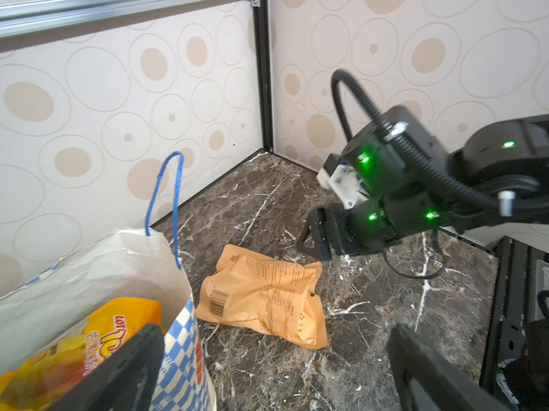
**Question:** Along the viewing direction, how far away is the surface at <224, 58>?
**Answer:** 0.618 m

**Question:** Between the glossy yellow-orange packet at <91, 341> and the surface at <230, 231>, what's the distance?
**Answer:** 0.360 m

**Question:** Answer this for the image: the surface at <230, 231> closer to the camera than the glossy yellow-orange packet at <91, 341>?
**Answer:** no

